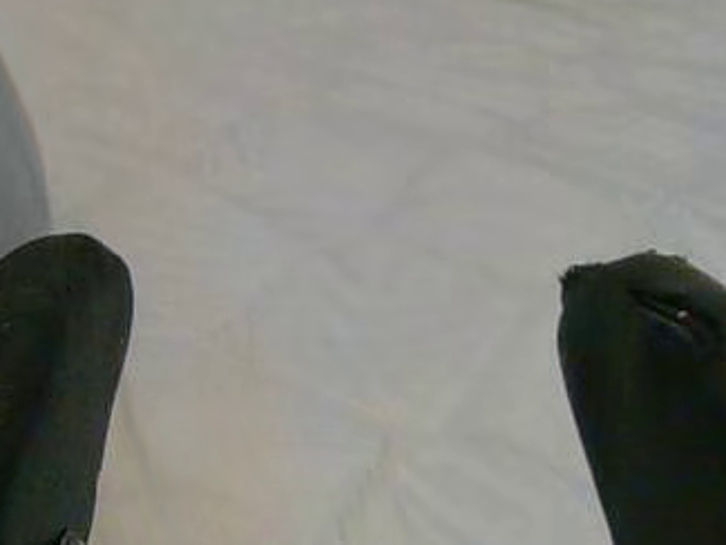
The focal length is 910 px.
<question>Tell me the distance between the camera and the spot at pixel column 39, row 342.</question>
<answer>2.9 inches</answer>
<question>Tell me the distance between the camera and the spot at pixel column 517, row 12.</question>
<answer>25.1 inches</answer>
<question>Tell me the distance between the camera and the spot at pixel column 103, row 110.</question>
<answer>20.6 inches</answer>
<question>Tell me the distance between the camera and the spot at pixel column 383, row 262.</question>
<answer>17.1 inches</answer>
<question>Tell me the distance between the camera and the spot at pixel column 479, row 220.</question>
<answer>18.2 inches</answer>
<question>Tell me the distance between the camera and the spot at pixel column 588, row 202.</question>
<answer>18.8 inches</answer>
